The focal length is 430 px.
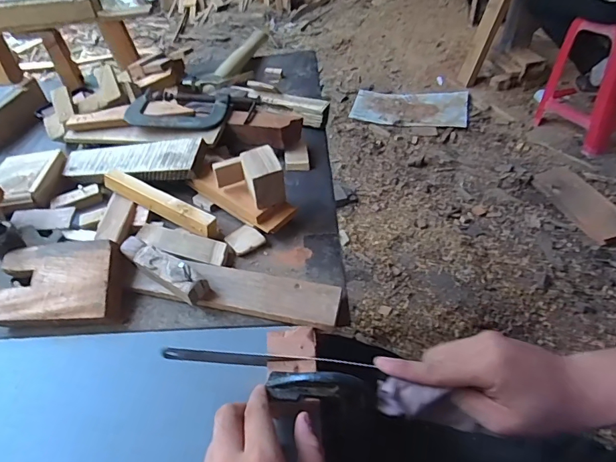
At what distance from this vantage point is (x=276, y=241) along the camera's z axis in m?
0.515

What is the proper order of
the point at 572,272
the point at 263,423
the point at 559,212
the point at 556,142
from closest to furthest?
1. the point at 263,423
2. the point at 572,272
3. the point at 559,212
4. the point at 556,142

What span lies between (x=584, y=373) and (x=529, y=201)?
1.374m

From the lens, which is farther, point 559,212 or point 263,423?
point 559,212

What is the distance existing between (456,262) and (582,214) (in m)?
0.478

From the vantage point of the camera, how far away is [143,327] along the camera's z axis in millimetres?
442

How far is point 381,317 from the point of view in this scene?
50.41 inches

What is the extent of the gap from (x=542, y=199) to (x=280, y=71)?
3.888 feet

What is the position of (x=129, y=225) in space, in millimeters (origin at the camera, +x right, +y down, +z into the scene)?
(-223, -6, 522)

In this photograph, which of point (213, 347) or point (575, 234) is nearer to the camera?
point (213, 347)

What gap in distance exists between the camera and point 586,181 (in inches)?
63.97

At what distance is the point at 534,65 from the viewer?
208.3cm

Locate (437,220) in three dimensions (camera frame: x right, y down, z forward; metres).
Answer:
(0.449, -0.036, 1.561)

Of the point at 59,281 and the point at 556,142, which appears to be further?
the point at 556,142

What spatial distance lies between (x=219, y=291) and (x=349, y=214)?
1186 millimetres

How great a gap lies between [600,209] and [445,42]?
1417mm

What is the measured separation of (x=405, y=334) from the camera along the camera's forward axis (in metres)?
1.230

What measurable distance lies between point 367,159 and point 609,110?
87.3 centimetres

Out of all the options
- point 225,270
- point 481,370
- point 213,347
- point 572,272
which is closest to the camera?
point 481,370

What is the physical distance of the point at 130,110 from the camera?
0.615m

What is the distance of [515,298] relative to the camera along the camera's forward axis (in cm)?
127.1

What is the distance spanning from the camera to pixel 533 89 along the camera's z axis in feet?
7.126

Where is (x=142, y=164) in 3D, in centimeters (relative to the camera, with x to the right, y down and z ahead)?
(-22.2, -9.0, 56.4)
